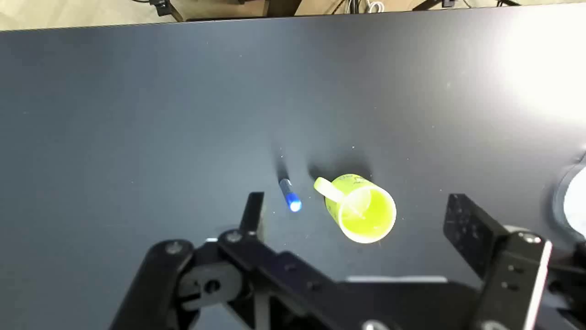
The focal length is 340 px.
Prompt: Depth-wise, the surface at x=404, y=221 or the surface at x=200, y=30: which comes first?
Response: the surface at x=200, y=30

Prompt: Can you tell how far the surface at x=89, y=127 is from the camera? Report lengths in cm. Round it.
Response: 50 centimetres

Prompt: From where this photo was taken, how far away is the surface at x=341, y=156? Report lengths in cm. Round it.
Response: 56 centimetres

